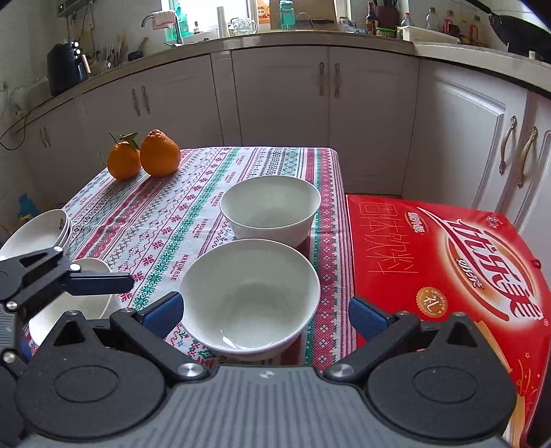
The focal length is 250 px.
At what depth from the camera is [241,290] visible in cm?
23.4

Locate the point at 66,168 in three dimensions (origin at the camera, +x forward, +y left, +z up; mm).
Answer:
(1242, 1297, 438)

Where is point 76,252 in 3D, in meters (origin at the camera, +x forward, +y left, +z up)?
(0.313, 0.290, -0.025)

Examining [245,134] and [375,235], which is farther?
[245,134]

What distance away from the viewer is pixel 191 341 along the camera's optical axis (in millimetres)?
210

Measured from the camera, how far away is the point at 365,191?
1.154 metres

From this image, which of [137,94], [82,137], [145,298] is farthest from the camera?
[82,137]

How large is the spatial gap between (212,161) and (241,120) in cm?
61.8

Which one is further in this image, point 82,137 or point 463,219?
point 82,137

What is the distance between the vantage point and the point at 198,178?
1.473 feet

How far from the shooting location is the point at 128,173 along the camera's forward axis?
18.47 inches

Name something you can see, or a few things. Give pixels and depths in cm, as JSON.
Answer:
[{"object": "red carton", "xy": [448, 262], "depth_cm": 26.2}, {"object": "tablecloth", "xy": [193, 221], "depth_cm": 34.9}]

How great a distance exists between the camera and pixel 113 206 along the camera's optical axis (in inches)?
15.92

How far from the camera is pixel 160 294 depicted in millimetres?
253

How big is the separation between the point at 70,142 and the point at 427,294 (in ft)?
5.625

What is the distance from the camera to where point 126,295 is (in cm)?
25.3

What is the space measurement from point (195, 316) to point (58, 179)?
1.828 m

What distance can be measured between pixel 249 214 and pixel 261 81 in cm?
82.3
